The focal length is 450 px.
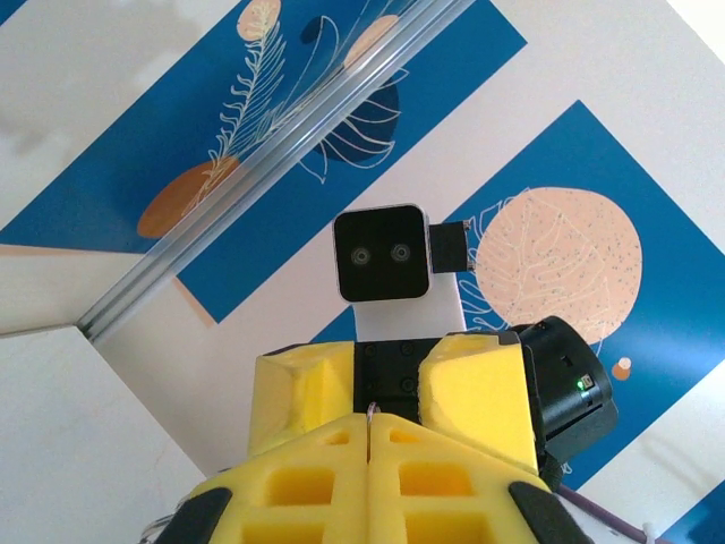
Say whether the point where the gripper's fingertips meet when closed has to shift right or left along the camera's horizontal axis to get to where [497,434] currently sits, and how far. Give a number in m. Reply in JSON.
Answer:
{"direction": "right", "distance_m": 0.029}

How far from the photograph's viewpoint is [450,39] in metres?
0.655

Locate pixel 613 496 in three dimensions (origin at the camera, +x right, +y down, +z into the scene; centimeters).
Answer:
(36.2, 32.6, 63.8)

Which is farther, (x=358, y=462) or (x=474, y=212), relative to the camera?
(x=474, y=212)

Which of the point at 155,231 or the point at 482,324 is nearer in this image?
the point at 155,231

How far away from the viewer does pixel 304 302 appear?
66.2cm

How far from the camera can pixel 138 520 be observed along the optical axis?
46.1cm

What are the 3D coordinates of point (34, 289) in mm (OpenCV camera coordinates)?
(-370, 20, 496)

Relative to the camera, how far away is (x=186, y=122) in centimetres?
45.5

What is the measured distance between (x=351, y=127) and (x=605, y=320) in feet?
1.528

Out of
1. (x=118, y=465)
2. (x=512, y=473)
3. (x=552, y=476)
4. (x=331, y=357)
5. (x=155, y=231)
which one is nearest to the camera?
(x=512, y=473)

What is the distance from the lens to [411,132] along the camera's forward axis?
2.156ft

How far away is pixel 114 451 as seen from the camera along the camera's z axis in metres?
0.502

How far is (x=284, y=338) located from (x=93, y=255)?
10.75 inches

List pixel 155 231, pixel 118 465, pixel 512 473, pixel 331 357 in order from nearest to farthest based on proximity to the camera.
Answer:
1. pixel 512 473
2. pixel 331 357
3. pixel 118 465
4. pixel 155 231

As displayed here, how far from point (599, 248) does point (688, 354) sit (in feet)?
0.646

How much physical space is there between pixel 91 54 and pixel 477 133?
0.500 metres

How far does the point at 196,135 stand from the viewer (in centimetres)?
48.6

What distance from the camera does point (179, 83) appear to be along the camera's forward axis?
39.8 cm

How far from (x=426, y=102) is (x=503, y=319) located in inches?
13.29

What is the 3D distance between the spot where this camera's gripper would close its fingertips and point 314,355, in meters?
0.051

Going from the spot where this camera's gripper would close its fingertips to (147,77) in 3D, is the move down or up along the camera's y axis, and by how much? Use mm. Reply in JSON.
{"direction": "up", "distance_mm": 194}

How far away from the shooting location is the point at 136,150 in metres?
0.429

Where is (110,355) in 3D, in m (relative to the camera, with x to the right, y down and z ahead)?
(-0.385, 0.128, 0.672)

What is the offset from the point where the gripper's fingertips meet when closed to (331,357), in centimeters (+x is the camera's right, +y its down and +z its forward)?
(-1.2, -0.8, 4.7)

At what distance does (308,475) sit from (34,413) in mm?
518

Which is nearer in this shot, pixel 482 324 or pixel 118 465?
pixel 118 465
